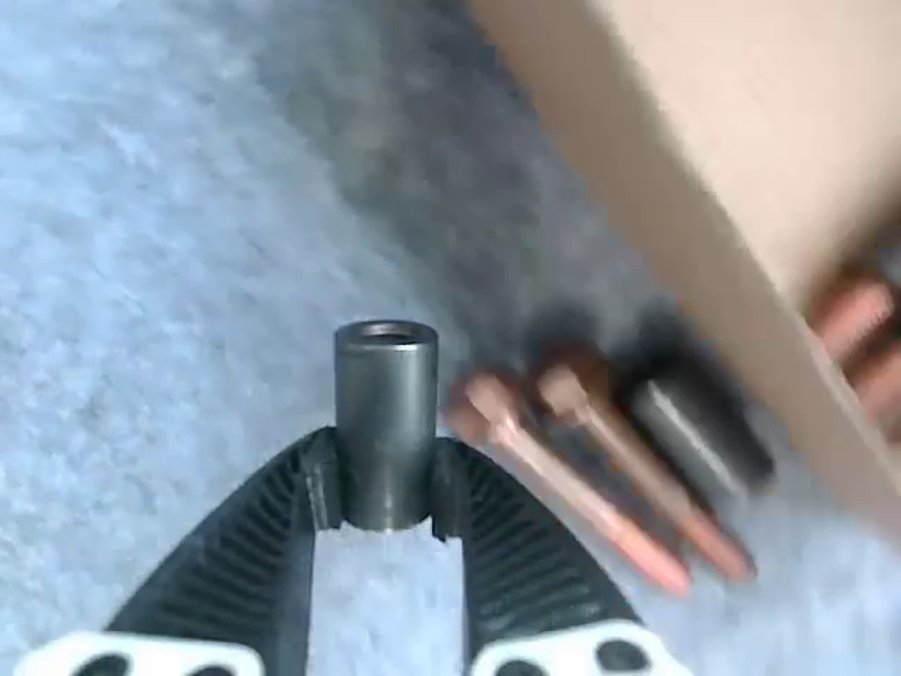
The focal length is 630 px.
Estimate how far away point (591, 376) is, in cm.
14.0
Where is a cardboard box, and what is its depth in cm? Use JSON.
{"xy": [729, 130], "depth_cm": 14.0}
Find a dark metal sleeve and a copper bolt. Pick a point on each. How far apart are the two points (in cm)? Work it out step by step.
Dark metal sleeve: pixel (386, 359), depth: about 10.8 cm
Copper bolt: pixel (570, 386), depth: about 13.6 cm
Gap in the image plane: about 3.7 cm
Depth gap = 13.6 - 10.8 = 2.8 cm
Total distance = sqrt(gap in the image plane^2 + depth gap^2) = sqrt(3.7^2 + 2.8^2) = 4.6 cm
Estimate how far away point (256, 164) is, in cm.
13.8
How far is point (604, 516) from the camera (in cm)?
14.6
